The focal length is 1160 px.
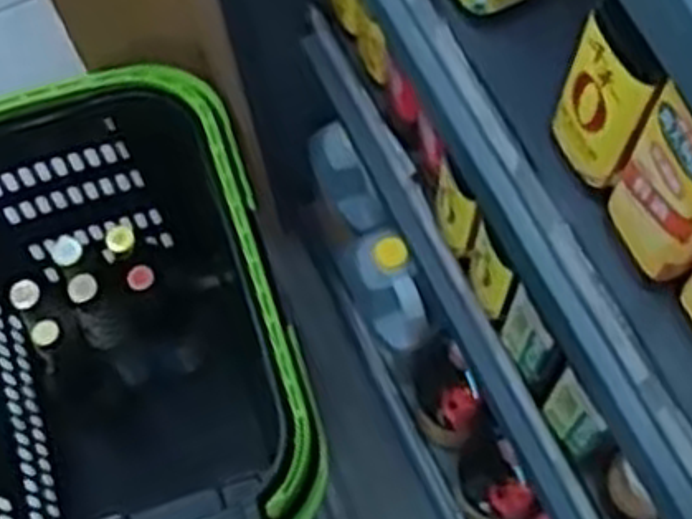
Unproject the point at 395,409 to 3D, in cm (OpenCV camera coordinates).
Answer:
(5.8, 17.3, 135.3)

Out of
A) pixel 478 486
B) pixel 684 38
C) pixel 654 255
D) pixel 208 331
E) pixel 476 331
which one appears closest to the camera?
pixel 684 38

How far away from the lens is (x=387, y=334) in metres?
1.270

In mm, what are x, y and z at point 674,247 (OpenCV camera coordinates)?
(178, -7, 620)

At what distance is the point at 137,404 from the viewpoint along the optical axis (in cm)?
142.1

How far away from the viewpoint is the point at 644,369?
25.00 inches

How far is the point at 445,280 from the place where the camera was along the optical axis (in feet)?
3.509

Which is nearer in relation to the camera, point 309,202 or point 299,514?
point 299,514

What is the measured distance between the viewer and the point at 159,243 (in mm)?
1487

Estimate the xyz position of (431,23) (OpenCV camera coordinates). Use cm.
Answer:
(5.4, -14.8, 72.3)

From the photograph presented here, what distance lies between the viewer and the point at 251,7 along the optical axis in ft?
3.871

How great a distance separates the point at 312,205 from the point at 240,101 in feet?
0.558

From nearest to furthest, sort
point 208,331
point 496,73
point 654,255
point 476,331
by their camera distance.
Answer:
1. point 654,255
2. point 496,73
3. point 476,331
4. point 208,331

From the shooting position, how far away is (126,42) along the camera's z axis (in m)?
1.252

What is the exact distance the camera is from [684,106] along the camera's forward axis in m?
0.548

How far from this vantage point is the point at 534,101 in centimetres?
71.7

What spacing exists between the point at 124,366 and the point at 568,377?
69.0 centimetres

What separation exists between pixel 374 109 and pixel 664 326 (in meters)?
0.470

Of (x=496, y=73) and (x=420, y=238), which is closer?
(x=496, y=73)

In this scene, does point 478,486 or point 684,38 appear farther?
point 478,486

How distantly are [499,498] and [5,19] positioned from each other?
107.1 cm

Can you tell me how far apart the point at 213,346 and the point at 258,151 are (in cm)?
24.2

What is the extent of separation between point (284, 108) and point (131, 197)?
22.2 cm
